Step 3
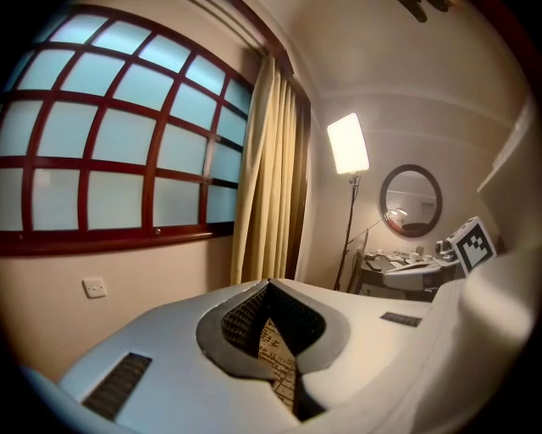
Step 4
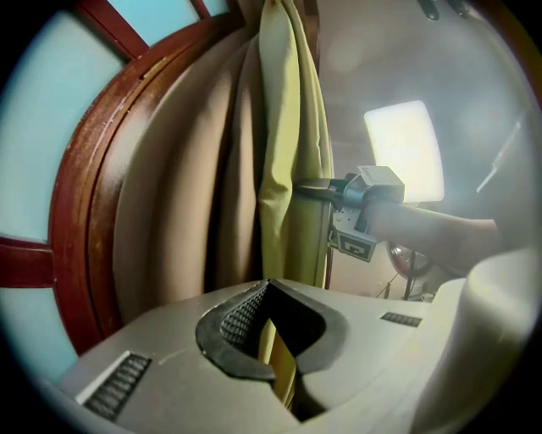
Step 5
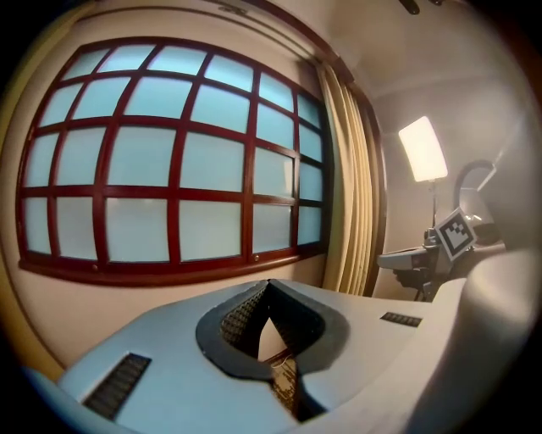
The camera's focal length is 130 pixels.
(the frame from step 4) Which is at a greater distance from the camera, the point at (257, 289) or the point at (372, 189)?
The point at (372, 189).
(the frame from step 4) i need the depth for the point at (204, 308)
About 6.1 centimeters.
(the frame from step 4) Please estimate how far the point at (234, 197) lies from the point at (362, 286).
About 112.8 centimeters.
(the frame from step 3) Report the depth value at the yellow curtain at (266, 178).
About 75.0 centimeters.
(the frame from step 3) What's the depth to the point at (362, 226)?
About 125.6 centimeters.
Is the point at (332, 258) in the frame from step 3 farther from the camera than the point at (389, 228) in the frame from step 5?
Yes.
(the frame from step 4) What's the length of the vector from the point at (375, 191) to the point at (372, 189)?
About 0.6 centimeters.
